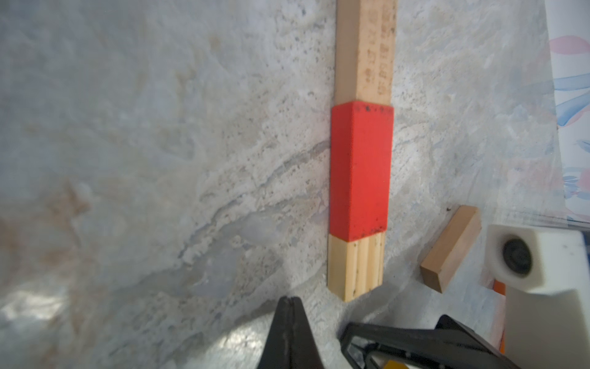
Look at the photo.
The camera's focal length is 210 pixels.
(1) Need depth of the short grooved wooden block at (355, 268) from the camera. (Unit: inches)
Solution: 3.9 inches
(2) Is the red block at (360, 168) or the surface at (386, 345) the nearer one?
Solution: the red block at (360, 168)
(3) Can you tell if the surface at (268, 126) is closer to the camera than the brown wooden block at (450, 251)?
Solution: yes
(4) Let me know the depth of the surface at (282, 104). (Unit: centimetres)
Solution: 8.5 centimetres
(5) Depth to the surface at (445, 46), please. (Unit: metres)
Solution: 0.142 metres
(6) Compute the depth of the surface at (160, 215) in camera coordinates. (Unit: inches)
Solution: 2.7 inches
